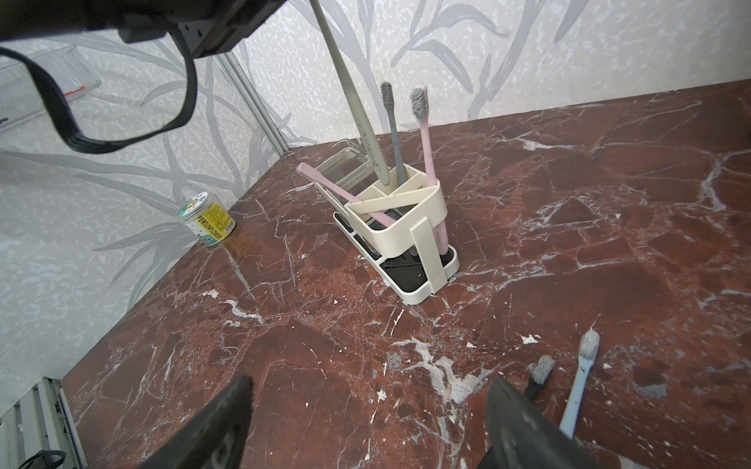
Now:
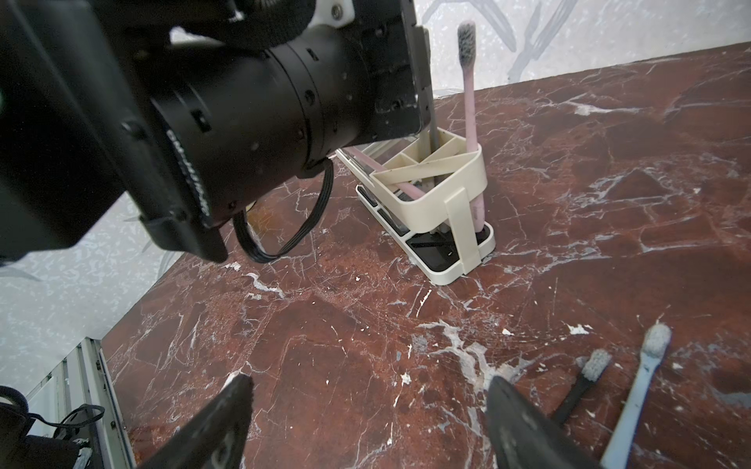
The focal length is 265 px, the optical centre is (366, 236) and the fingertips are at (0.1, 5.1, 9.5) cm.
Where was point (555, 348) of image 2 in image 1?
[511, 357]
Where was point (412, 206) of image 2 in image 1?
[382, 235]
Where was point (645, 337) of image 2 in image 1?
[580, 342]
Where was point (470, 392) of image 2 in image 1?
[439, 403]
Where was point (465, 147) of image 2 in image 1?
[426, 182]
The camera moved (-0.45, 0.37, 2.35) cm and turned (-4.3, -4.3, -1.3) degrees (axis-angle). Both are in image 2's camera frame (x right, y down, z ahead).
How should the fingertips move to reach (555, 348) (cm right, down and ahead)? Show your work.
In image 1: (511, 357)
Lens distortion: small
With the camera's turn undone = (511, 357) rotated by (4.3, 4.3, 1.3) degrees = (530, 342)
Disparity in x = 530 − 555 = -25 px
Pixels from centre = 530 − 366 = 164 px
Depth = (focal length × move right − pixels from centre × move ahead) ÷ disparity = (265 × (-0.45) − 164 × 2.35) ÷ (-25) = (-119.25 − 385.4) ÷ (-25) = -504.65 ÷ (-25) = 20.2 cm
Right of the camera ≈ 14.5 cm
Down from the camera ≈ 8.0 cm
From the fingertips = (right, down, depth) − fingertips = (14.5, 8.0, 20.2) − (0.1, 5.1, 9.5) = (14.4, 2.9, 10.7) cm
Between the fingers? no
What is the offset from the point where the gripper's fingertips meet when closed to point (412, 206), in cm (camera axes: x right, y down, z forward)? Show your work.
In image 1: (382, 235)
Lens distortion: small
With the camera's turn undone = (382, 235) rotated by (4.3, 4.3, 1.3) degrees = (402, 216)
Disparity in x = 402 − 412 = -10 px
Pixels from centre = 402 − 366 = 36 px
Depth = (focal length × move right − pixels from centre × move ahead) ÷ disparity = (265 × (-0.45) − 36 × 2.35) ÷ (-10) = (-119.25 − 84.6) ÷ (-10) = -203.85 ÷ (-10) = 20.4 cm
Right of the camera ≈ 3.6 cm
Down from the camera ≈ -2.1 cm
From the fingertips = (right, down, depth) − fingertips = (3.6, -2.1, 20.4) − (0.1, 5.1, 9.5) = (3.5, -7.2, 10.9) cm
Between the fingers? no
